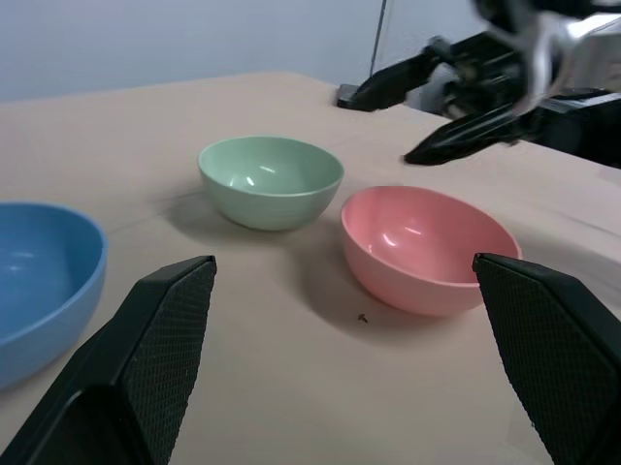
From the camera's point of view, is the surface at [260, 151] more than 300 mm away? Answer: yes
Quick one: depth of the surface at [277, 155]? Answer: The surface at [277, 155] has a depth from the camera of 40.5 cm.
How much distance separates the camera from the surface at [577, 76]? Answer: The surface at [577, 76] has a depth from the camera of 24.9 cm.
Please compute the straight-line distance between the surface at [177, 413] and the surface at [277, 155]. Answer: Between the surface at [177, 413] and the surface at [277, 155], the distance is 35.3 cm.
